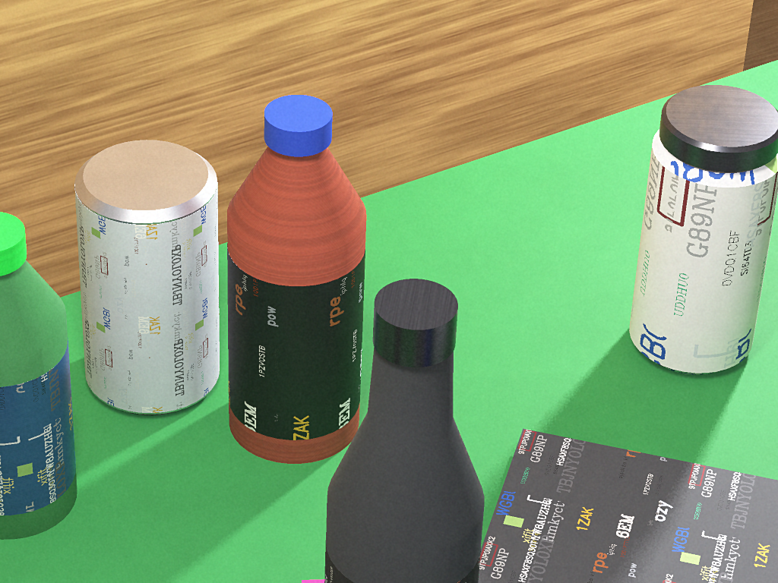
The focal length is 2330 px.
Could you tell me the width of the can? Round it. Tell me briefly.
Just about 0.07 meters.
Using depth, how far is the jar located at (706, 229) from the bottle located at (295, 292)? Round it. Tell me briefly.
That's roughly 0.21 meters.
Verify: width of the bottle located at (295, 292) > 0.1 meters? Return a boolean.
false
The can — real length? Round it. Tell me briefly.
0.13 meters end to end.
